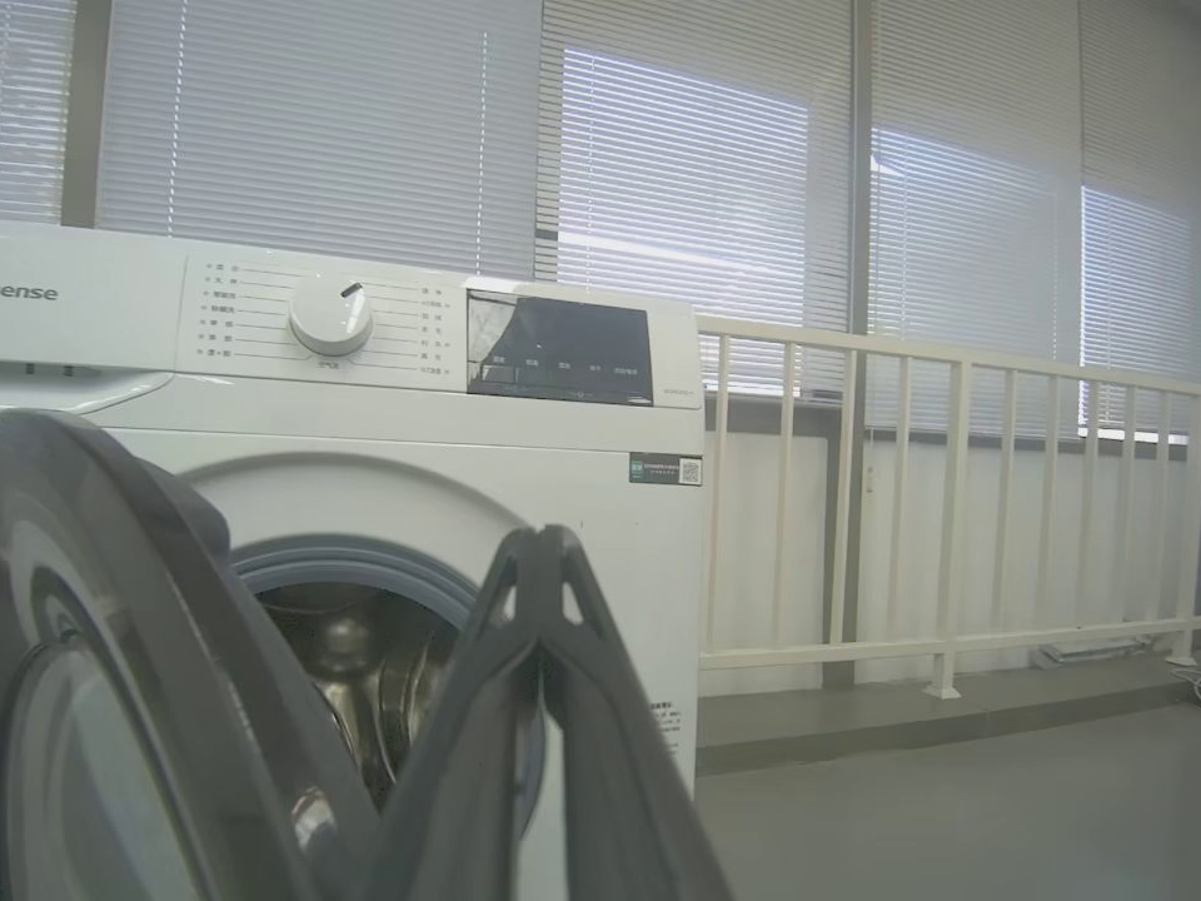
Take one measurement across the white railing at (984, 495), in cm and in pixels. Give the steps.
Actual size ~ 72.9 cm
Opposite edges: (966, 653), (1001, 354)
Apparent size = sqrt((1001 - 966)**2 + (653 - 354)**2) = 301 px
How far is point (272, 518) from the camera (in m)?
0.414
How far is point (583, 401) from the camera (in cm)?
47.3
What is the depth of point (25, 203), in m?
1.096
